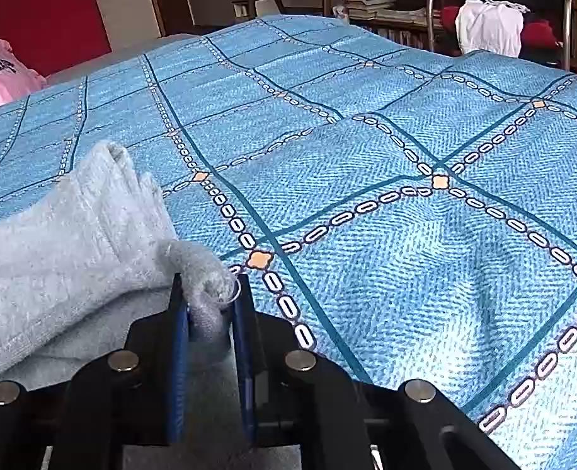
What distance separates the spot at (274,238) from the camera?
[A] 28.0 cm
[B] 14.2 cm
[C] 20.0 cm
[D] 39.2 cm
C
Find which of the spot at (102,293) and the spot at (24,20) lies farther from the camera.
[A] the spot at (24,20)
[B] the spot at (102,293)
A
Say the depth of the spot at (280,373).
[A] 8.0 cm
[B] 4.4 cm
A
Please give distance of the spot at (24,20) from the spot at (102,293).
[A] 365.0 cm
[B] 584.9 cm
[C] 227.8 cm
A
Depth estimate for the spot at (279,97), please.
[A] 29.1 cm
[B] 40.8 cm
B
Can you tell me which is farther away, the spot at (254,322) or the spot at (521,155)?
[A] the spot at (254,322)
[B] the spot at (521,155)
B
